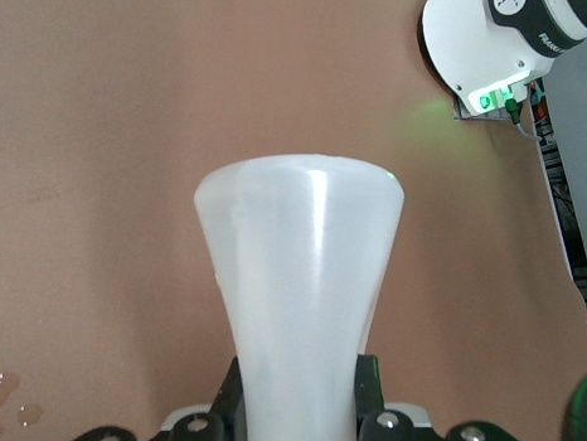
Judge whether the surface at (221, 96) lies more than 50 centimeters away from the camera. no
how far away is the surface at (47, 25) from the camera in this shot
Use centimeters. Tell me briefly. Somewhere near 34 centimeters.
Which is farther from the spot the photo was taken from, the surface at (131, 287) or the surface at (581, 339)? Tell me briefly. My answer is the surface at (581, 339).
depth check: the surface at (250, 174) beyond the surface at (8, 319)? no
